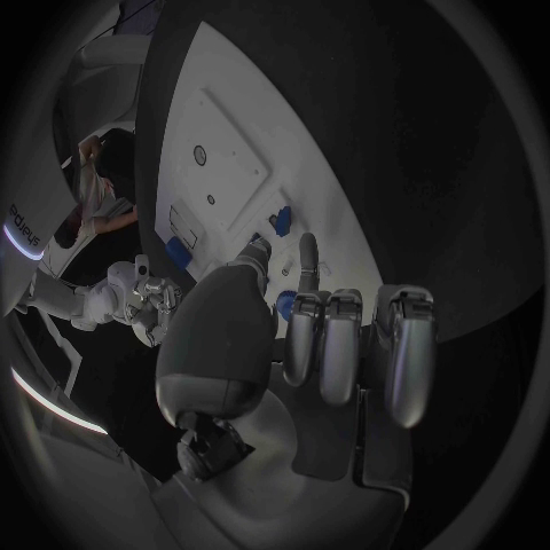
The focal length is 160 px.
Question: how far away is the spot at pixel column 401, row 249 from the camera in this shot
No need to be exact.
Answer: 14 centimetres

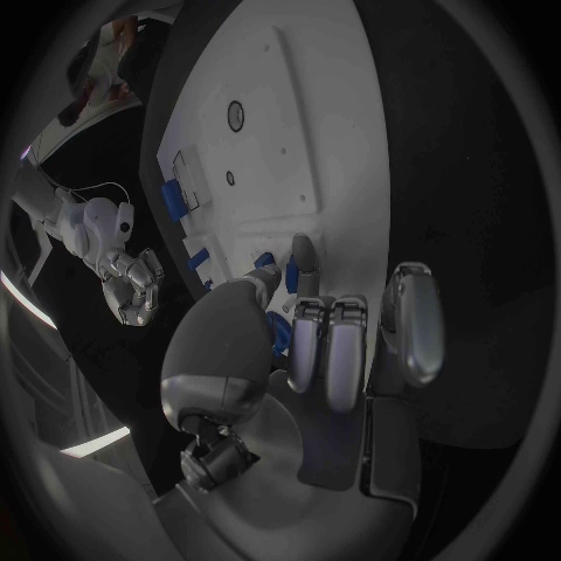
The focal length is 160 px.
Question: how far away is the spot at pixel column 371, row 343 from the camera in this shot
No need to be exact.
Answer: 15 centimetres

